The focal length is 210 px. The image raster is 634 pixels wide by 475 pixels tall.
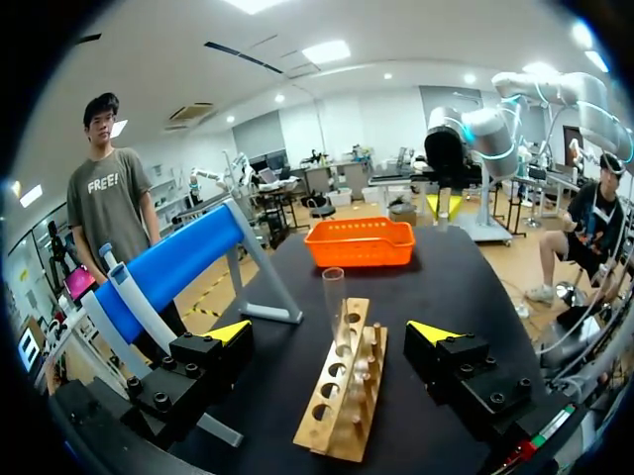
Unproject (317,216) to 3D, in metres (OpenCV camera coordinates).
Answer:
(-0.107, -0.357, 2.406)

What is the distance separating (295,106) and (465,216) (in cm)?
481.4

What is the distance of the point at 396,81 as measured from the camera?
340.0 centimetres

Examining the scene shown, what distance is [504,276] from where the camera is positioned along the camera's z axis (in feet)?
4.347

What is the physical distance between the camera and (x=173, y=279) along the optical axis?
0.213m

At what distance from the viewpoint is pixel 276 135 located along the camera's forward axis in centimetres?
513.0

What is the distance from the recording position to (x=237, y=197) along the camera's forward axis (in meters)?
2.732

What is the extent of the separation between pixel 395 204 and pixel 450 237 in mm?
1974

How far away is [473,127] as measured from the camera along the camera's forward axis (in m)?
0.323

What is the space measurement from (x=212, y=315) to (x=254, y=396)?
5.531ft

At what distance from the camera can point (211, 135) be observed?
465.4 cm

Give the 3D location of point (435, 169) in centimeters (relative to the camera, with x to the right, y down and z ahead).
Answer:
(18.9, -13.6, 31.5)

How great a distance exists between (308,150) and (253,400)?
5.646 m

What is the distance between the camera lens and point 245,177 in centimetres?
299.1

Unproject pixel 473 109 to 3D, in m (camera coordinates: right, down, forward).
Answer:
(3.684, -3.485, 3.464)

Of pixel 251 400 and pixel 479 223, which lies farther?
pixel 479 223

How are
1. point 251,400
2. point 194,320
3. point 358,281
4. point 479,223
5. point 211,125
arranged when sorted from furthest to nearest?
point 211,125
point 479,223
point 194,320
point 358,281
point 251,400

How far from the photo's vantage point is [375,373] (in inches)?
10.38

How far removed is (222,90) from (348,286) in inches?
149.65

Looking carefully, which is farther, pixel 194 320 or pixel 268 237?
pixel 268 237

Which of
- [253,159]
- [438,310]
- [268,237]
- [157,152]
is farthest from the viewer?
[253,159]

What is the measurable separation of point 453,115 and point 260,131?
238.98 inches

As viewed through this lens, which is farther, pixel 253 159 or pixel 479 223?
pixel 253 159
